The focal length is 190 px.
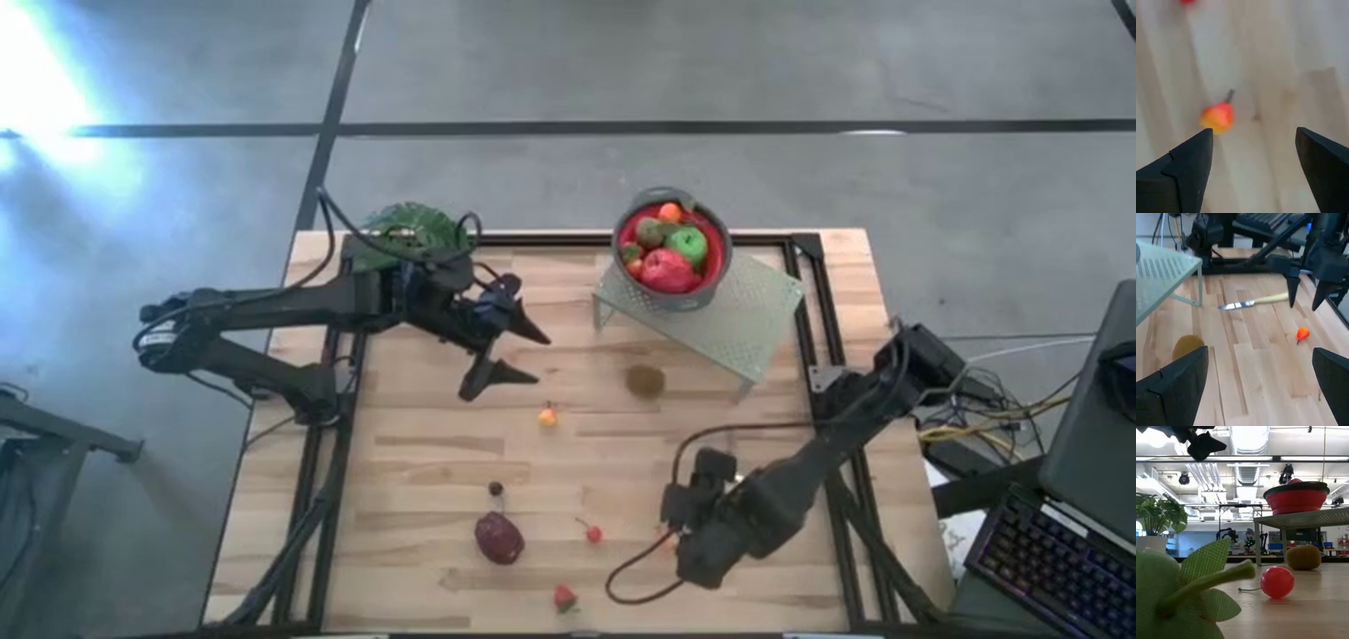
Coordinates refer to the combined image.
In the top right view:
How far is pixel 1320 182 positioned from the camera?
0.082 metres

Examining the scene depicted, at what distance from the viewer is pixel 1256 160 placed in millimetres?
197

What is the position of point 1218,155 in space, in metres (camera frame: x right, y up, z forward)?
(-0.025, -0.050, 0.195)

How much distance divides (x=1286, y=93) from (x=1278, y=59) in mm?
36

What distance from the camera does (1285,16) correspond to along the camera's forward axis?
19.4 cm

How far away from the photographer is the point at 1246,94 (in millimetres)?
195

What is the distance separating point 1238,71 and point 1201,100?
0.047m

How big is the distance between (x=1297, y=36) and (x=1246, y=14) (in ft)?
0.182

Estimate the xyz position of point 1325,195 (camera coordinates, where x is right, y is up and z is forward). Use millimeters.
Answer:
(34, -36, 78)

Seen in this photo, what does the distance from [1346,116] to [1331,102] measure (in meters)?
0.022

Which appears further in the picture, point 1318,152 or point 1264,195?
point 1264,195

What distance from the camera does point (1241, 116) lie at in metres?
0.195

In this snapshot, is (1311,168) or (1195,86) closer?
(1311,168)

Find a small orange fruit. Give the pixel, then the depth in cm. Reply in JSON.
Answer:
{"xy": [1216, 116], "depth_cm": 17.6}

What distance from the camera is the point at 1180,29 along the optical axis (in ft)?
0.623

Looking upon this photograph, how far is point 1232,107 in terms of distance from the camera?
194mm

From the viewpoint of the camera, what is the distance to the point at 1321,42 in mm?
196
